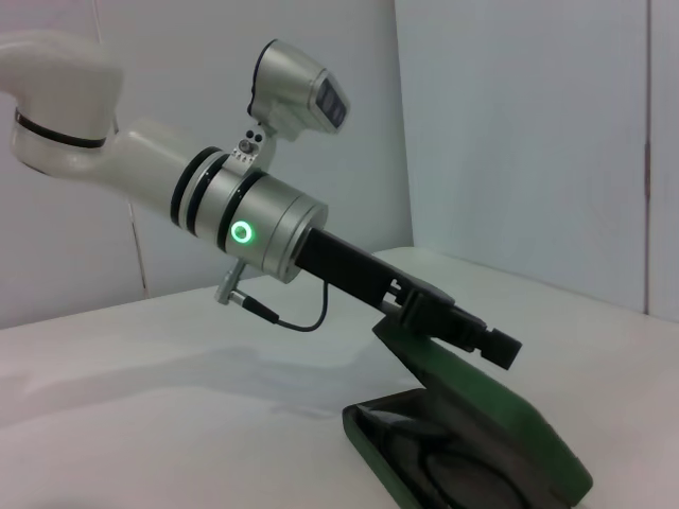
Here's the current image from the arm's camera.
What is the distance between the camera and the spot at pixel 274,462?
42.8 cm
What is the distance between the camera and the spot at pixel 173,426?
48.6 cm
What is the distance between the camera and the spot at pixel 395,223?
97.8 cm
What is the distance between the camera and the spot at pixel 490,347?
37.6 cm
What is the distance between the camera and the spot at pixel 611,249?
62.6 cm
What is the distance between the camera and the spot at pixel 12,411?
52.8 cm
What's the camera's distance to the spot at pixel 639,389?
48.8 cm
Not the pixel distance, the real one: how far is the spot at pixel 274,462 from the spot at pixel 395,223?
59.4 cm
